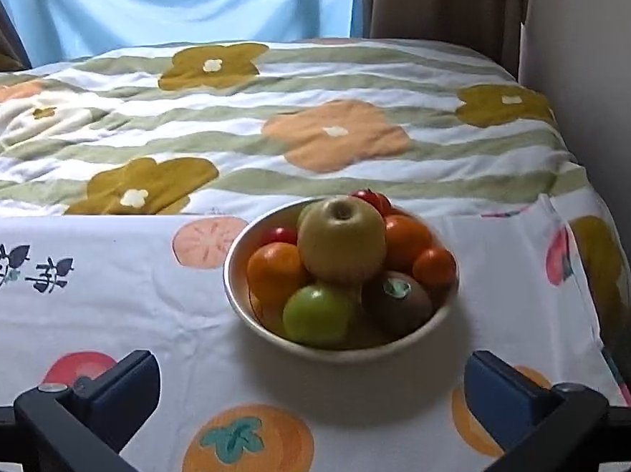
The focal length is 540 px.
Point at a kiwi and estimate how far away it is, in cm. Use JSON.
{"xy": [398, 300], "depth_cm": 41.3}
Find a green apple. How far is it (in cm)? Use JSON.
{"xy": [319, 317], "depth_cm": 39.3}
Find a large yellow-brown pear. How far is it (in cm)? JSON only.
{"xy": [342, 239], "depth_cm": 40.5}
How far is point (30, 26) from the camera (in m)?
1.64
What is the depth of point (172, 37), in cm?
170.6
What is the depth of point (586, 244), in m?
0.75
